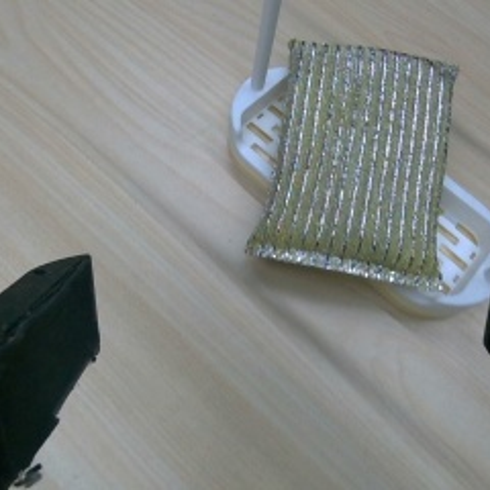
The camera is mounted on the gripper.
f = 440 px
(1) What's the yellow-and-silver glitter sponge at column 348, row 221's width? Tell me briefly.
Solution: 8.5 cm or so.
